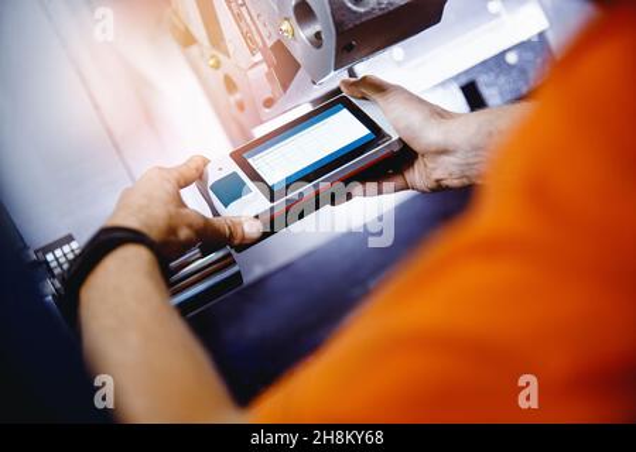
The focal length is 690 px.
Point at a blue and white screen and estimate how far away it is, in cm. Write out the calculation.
Location: (308, 147)
Edges: (256, 170), (362, 123)
Apparent size = √((362 − 256)² + (170 − 123)²) = 116 px
True size ≈ 10.0 cm
Depth = focal length × true size ÷ apparent size = 690 × 10.0 ÷ 116 = 59.5 cm
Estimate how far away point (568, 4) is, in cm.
75.3
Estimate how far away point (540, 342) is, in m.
0.341
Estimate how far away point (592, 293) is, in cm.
33.8
